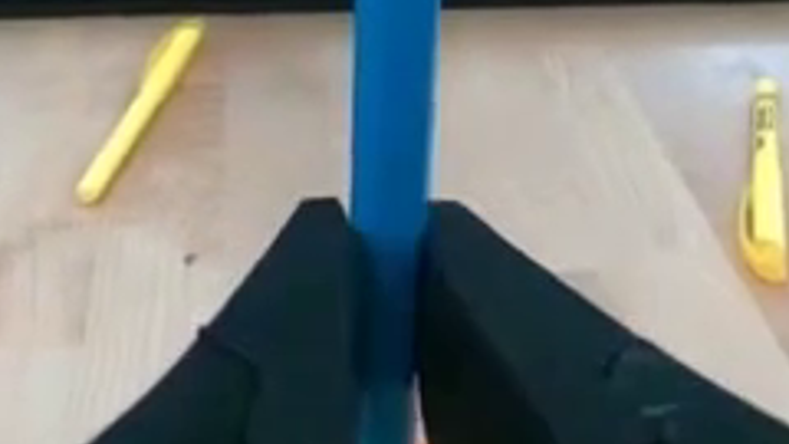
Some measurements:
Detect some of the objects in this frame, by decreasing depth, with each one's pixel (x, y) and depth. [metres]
yellow marker: [169, 60]; 0.501 m
yellow marker: [764, 241]; 0.397 m

